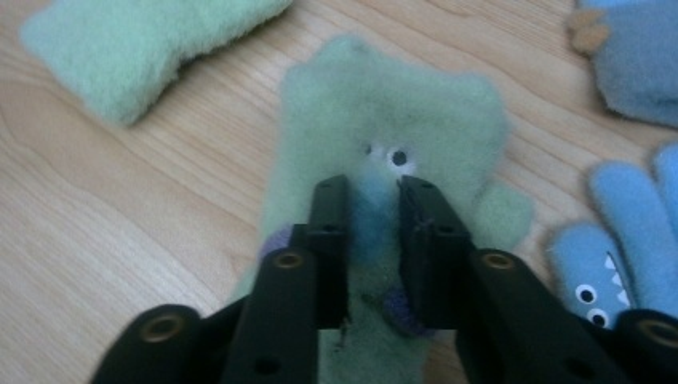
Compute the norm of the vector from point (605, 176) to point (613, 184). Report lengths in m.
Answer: 0.003
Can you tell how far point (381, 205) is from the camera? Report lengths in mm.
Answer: 92
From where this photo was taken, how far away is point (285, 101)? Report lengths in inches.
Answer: 3.7
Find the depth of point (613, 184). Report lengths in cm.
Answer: 11.1
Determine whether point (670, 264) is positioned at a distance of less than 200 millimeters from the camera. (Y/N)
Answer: Y.
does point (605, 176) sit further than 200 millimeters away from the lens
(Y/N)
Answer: N.
